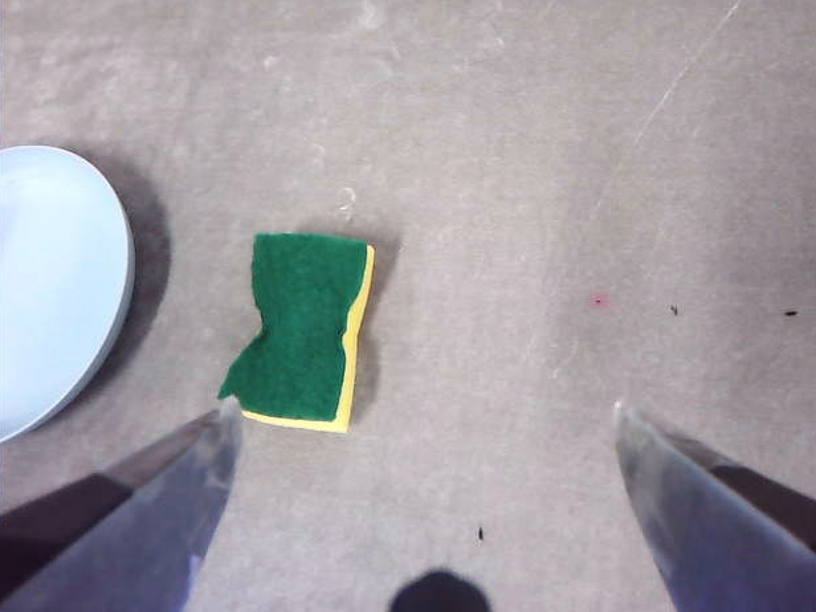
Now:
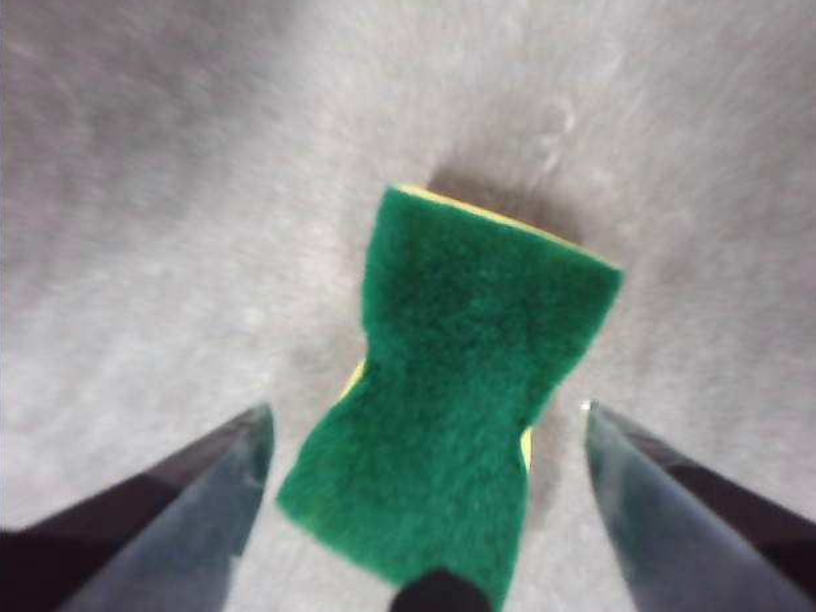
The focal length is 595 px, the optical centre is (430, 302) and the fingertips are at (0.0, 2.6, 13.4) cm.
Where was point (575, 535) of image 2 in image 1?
[393, 400]
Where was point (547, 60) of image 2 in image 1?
[338, 173]
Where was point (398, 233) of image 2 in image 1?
[262, 252]
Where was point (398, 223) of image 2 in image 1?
[261, 247]
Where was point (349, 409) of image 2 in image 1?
[251, 342]
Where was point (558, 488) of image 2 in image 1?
[380, 376]
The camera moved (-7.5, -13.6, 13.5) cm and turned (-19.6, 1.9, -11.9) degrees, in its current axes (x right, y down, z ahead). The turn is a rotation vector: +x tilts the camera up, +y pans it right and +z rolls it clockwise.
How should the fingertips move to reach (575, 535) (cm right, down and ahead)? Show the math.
In image 1: (393, 400)
Lens distortion: small
With the camera's turn undone = (393, 400) rotated by (19.6, -1.9, 11.9) degrees = (375, 184)
Parallax in y = 184 - 535 = -351 px
Pixels from centre = 184 - 302 = -118 px
Depth = (focal length × move down - pixels from centre × move ahead) / parallax = (595 × (-13.6) - (-118) × 13.5) / (-351) = (-8092 - (-1593)) / (-351) = -6499 / (-351) = 18.5 cm
Right of the camera = (x - centre x) × depth / focal length = (575 - 430) × 18.5 / 595 = 4.5 cm
Down from the camera = (y - centre y) × depth / focal length = (535 - 302) × 18.5 / 595 = 7.2 cm
From the fingertips = (right, down, depth) - fingertips = (4.5, 7.2, 18.5) - (0.0, 2.6, 13.4) = (4.5, 4.6, 5.1) cm
If I closed now, would that point be between the fingertips? no
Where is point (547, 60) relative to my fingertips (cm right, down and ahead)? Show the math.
In image 1: (338, 173)
Lens distortion: small
With the camera's turn undone = (338, 173) rotated by (19.6, -1.9, 11.9) degrees = (358, -90)
Parallax in x = 358 - 547 = -189 px
Pixels from centre = 358 - 430 = -72 px
Depth = (focal length × move right - pixels from centre × move ahead) / parallax = (595 × (-7.5) - (-72) × 13.5) / (-189) = (-4462.5 - (-972)) / (-189) = -3490.5 / (-189) = 18.5 cm
Right of the camera = (x - centre x) × depth / focal length = (547 - 430) × 18.5 / 595 = 3.6 cm
Down from the camera = (y - centre y) × depth / focal length = (60 - 302) × 18.5 / 595 = -7.5 cm
From the fingertips = (right, down, depth) - fingertips = (3.6, -7.5, 18.5) - (0.0, 2.6, 13.4) = (3.6, -10.1, 5.1) cm
If I closed now, would that point be between the fingertips? no
